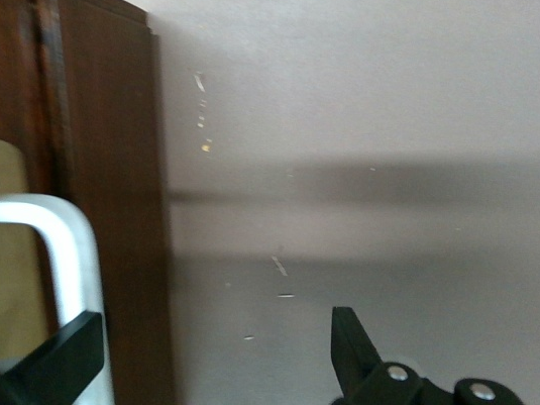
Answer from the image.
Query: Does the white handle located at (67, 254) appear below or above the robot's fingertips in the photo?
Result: above
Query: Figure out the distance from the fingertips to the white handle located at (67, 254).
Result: approx. 6.7 centimetres
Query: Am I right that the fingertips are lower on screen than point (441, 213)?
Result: yes
